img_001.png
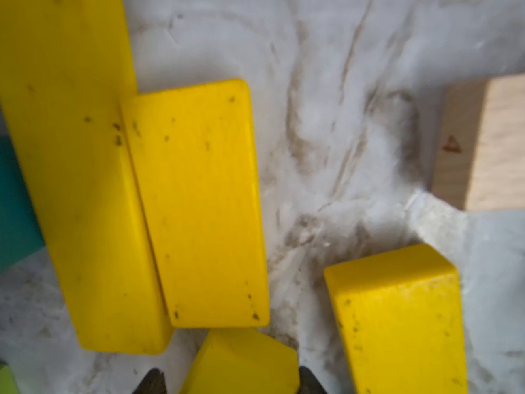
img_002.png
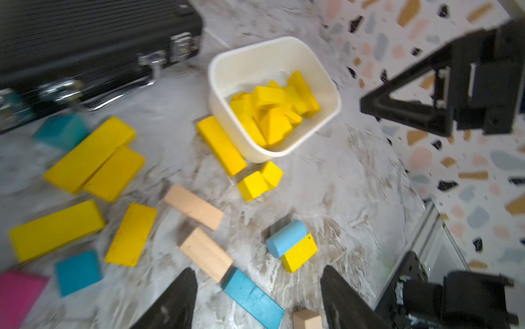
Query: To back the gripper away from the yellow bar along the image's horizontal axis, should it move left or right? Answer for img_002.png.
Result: right
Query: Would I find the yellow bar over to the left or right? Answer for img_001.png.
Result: right
